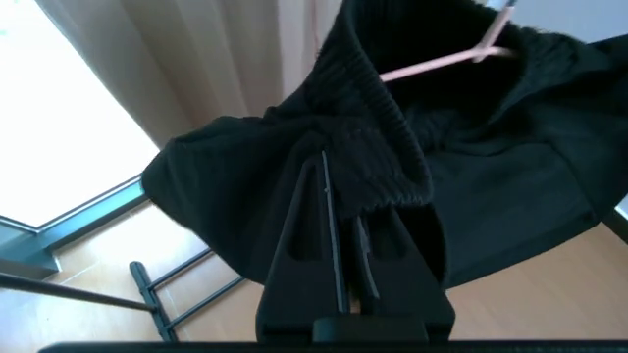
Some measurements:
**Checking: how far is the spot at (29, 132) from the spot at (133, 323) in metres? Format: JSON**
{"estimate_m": 0.722}

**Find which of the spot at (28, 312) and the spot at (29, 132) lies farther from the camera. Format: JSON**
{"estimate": "spot at (28, 312)"}

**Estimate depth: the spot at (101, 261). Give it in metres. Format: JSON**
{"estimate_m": 1.230}

